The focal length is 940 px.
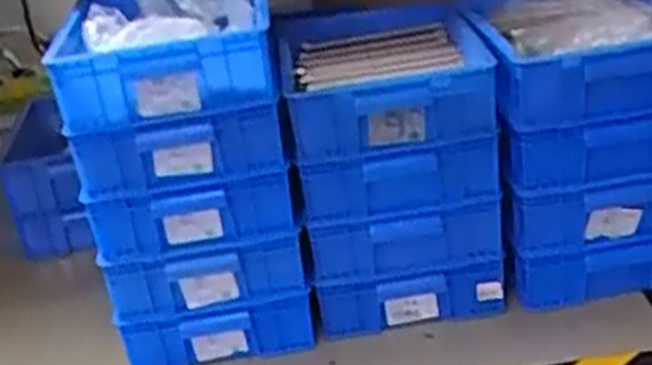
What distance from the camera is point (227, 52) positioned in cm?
111.4

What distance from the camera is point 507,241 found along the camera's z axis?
4.456 ft

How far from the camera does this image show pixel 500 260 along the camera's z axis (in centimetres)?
136.9

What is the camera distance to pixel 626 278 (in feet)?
4.79

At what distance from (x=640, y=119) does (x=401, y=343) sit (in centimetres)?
47.6

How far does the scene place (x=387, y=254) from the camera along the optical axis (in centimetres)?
132.2

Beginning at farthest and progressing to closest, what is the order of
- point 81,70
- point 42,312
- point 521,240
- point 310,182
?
point 42,312 → point 521,240 → point 310,182 → point 81,70

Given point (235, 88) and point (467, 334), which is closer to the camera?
point (235, 88)

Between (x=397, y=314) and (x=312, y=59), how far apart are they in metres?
0.39

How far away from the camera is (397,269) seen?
1.34 m

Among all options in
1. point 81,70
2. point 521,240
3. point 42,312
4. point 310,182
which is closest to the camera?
point 81,70

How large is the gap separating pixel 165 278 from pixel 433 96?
0.44m

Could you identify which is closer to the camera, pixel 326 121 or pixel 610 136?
pixel 326 121

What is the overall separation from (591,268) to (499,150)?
0.29 metres

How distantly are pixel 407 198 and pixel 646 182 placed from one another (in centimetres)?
37.9

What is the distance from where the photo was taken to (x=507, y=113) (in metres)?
1.21

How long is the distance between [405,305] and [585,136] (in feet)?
1.15

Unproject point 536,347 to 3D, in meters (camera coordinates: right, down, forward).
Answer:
(0.326, 0.255, 1.454)

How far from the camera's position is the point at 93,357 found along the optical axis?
4.955ft

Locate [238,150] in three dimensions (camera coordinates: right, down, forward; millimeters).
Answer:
(-112, -40, 1200)

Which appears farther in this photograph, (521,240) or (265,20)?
(521,240)

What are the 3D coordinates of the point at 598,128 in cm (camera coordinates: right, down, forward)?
(37.6, -7.5, 130.2)

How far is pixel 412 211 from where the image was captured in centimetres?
128.5
